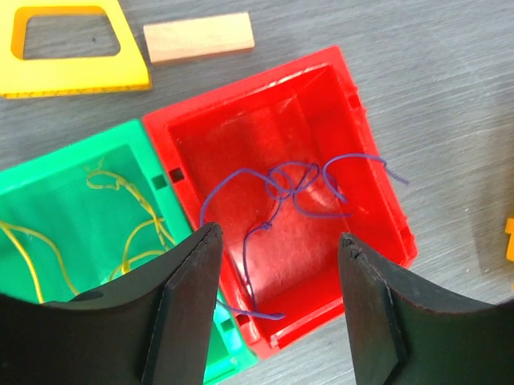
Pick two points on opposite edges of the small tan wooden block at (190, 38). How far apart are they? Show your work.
Actual size ≈ 7.4 cm
Endpoints: (147, 45), (251, 29)
Size in the image = √((251 - 147)² + (45 - 29)²) = 105 px
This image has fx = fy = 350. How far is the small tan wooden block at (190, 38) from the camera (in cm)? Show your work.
Distance = focal length × actual size / size in the image = 350 × 7.4 / 105 = 24.7 cm
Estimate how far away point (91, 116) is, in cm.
24.5
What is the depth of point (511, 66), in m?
0.322
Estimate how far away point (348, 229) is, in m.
0.290
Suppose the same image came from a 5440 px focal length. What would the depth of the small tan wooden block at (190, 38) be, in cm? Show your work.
Distance = focal length × actual size / size in the image = 5440 × 7.4 / 105 = 383.4 cm
